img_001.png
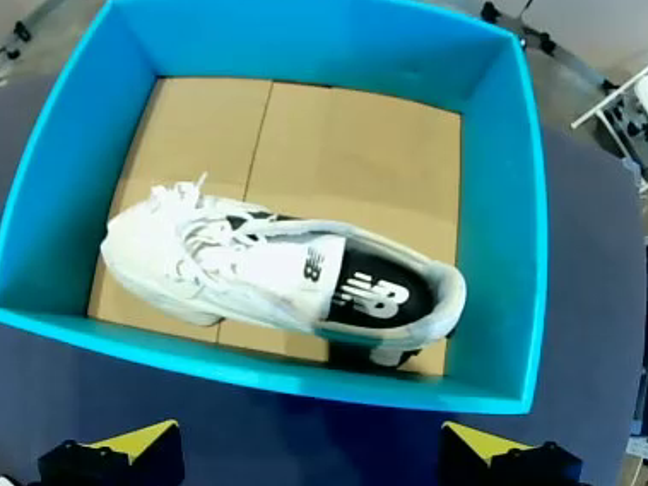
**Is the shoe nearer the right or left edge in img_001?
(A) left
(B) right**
(A) left

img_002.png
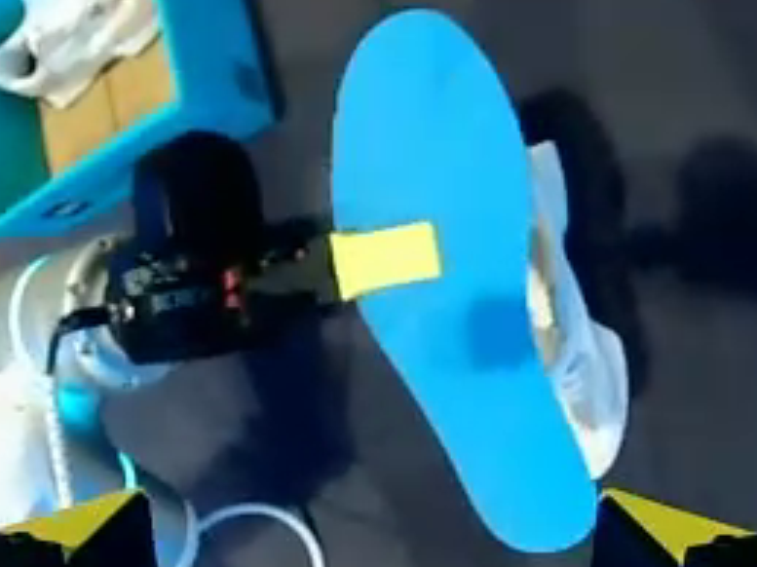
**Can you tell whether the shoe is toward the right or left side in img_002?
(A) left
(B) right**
(B) right

